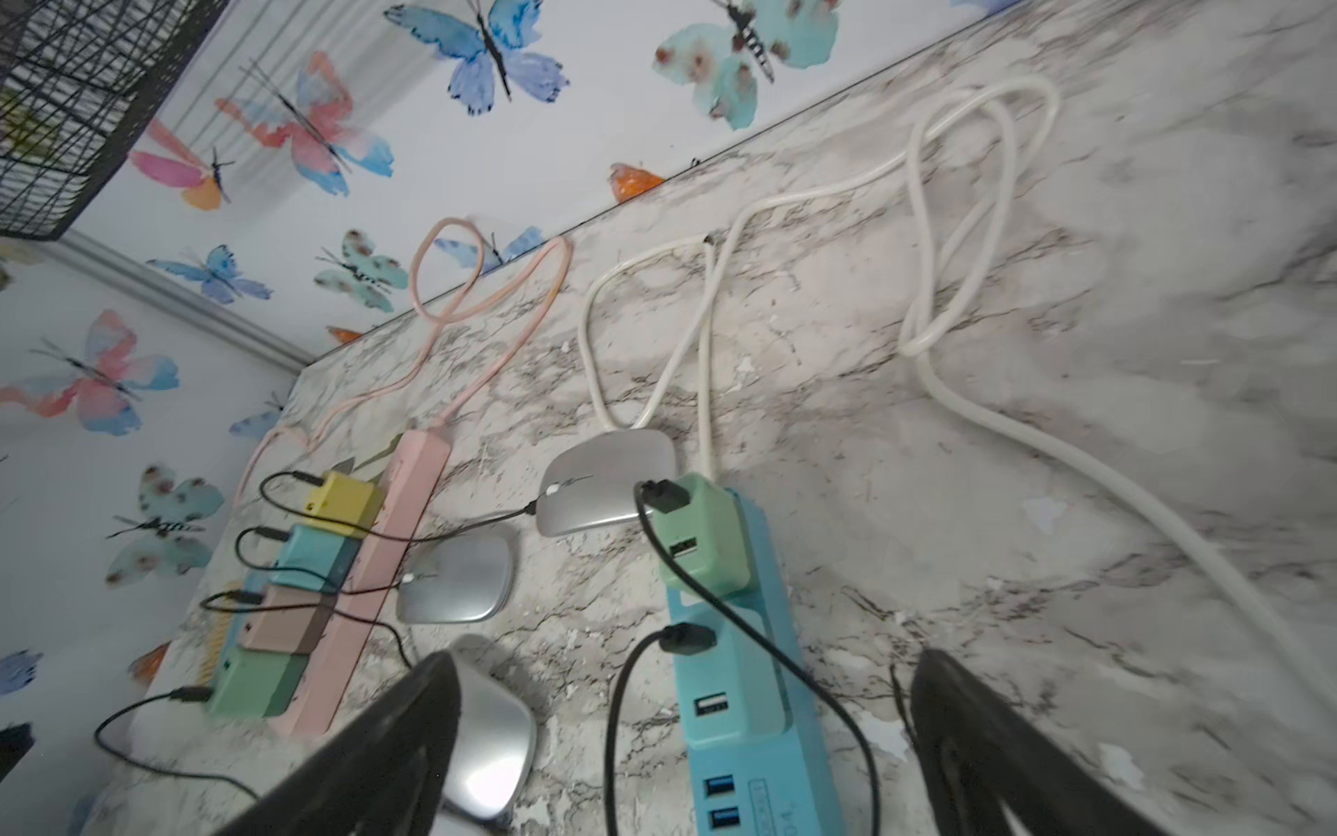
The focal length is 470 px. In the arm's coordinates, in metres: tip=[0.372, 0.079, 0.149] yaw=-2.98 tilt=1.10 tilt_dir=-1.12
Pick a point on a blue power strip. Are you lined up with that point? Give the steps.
Blue power strip: pixel (778, 771)
Spot straight below the gripper: (829, 709)
Offset right in the image ≈ -0.015 m
Offset up in the image ≈ -0.019 m
Image right, in the arm's axes = (cos(yaw), sin(yaw)) = (cos(-2.98), sin(-2.98)) = (-0.987, -0.161)
Image up, in the arm's axes = (-sin(yaw), cos(yaw)) = (0.161, -0.987)
Move = offset right × image right + offset up × image up = -0.015 × (-0.987, -0.161) + (-0.019) × (0.161, -0.987) = (0.012, 0.021) m
Goal = tip + move = (0.372, 0.079) + (0.012, 0.021) = (0.384, 0.100) m
Distance to move = √(0.012² + 0.021²) = 0.024 m
Lined up (within 0.02 m)? 0.024 ≥ 0.02, so no
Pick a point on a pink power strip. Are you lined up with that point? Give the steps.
Pink power strip: pixel (416, 478)
Spot straight below the gripper: (829, 709)
Offset right in the image ≈ -0.327 m
Offset up in the image ≈ 0.163 m
Image right, in the arm's axes = (cos(yaw), sin(yaw)) = (cos(-2.98), sin(-2.98)) = (-0.987, -0.161)
Image up, in the arm's axes = (-sin(yaw), cos(yaw)) = (0.161, -0.987)
Move = offset right × image right + offset up × image up = -0.327 × (-0.987, -0.161) + 0.163 × (0.161, -0.987) = (0.349, -0.108) m
Goal = tip + move = (0.372, 0.079) + (0.349, -0.108) = (0.721, -0.029) m
Distance to move = √(0.349² + (-0.108)²) = 0.365 m
Lined up (within 0.02 m)? 0.365 ≥ 0.02, so no
